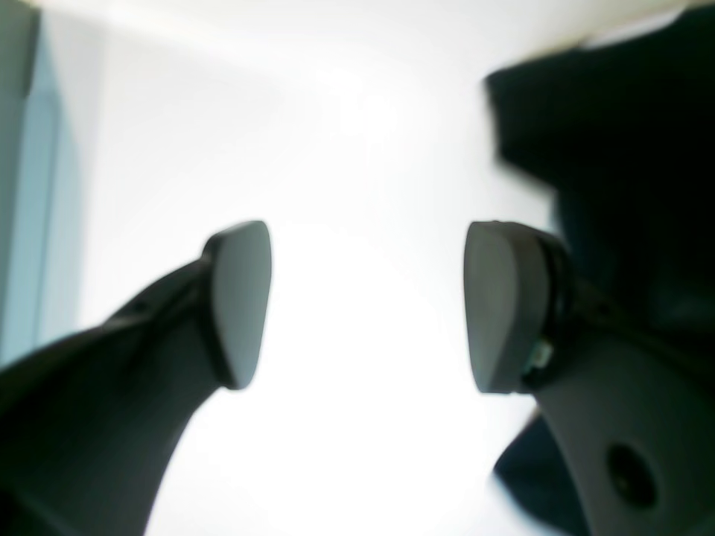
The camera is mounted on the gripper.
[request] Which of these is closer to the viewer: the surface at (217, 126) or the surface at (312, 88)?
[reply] surface at (312, 88)
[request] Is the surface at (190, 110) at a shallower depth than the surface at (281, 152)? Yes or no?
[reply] No.
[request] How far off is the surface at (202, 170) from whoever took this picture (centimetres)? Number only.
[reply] 32.4
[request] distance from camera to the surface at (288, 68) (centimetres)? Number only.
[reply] 28.6
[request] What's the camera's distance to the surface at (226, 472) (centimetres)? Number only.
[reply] 28.9
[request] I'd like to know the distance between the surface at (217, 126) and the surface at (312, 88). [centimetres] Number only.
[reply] 9.0
